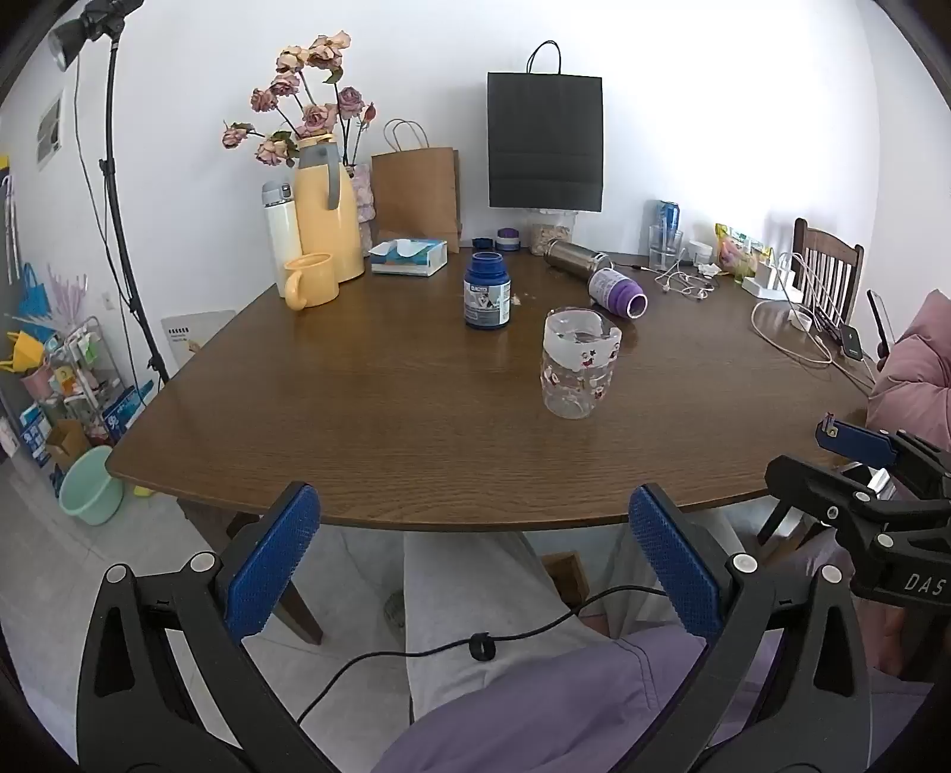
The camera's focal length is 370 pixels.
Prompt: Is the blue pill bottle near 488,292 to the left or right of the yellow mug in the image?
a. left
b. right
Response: b. right

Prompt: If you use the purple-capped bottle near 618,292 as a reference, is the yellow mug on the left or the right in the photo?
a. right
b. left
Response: b. left

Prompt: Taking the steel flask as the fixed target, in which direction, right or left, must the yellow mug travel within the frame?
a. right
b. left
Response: a. right

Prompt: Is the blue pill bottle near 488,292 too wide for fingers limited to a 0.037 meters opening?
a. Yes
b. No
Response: a. Yes

